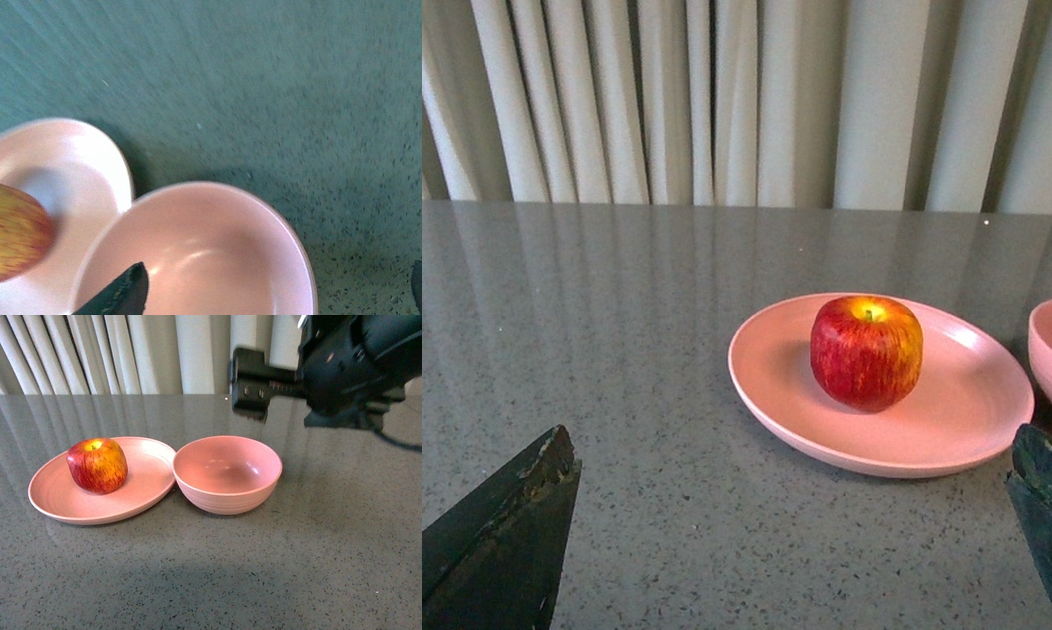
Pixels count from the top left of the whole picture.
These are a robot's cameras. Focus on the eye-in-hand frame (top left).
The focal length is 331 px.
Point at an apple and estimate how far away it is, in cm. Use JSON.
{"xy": [7, 234], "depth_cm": 22.2}
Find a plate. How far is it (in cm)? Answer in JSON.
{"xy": [61, 158], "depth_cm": 30.0}
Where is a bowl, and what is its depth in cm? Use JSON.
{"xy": [200, 282], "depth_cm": 22.9}
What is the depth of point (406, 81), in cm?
24.9
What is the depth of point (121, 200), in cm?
25.9
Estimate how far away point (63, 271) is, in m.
0.262
